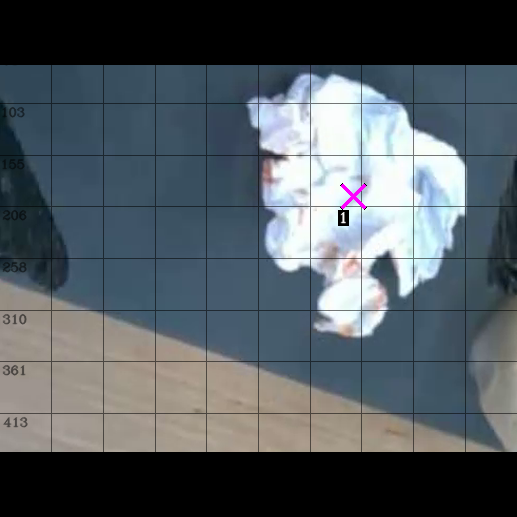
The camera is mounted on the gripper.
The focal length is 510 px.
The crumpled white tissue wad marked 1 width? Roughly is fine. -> The crumpled white tissue wad marked 1: about 3 in.
